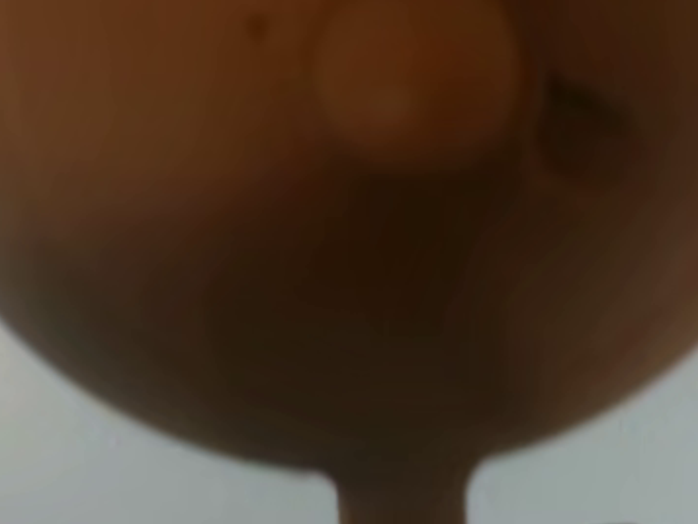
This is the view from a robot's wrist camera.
Q1. Need depth of the teapot at (370, 114) from the camera. (Unit: cm) Roughly is fine. Answer in a sentence.
A1. The teapot at (370, 114) appears at a camera distance of 15 cm.

Q2. How far off is the surface at (681, 325) from whoever took this picture? (Unit: cm) Roughly is fine. Answer in a sentence.
A2. The camera sees the surface at (681, 325) at a depth of 16 cm.

Q3. Out of the surface at (345, 34) and the surface at (188, 517), which is closer in? Answer in a sentence.
A3. From the camera's viewpoint, the closer of the surface at (345, 34) and the surface at (188, 517) is the surface at (345, 34).

Q4. which one closer to camera, the surface at (42, 386) or the surface at (436, 16)? Answer in a sentence.
A4. For the surface at (42, 386) versus the surface at (436, 16), closer to the camera is the surface at (436, 16).

Q5. Please report the distance between the lens and the surface at (288, 440). (Unit: cm) Roughly is fine. Answer in a sentence.
A5. The estimated depth of the surface at (288, 440) from the camera is 16 cm.

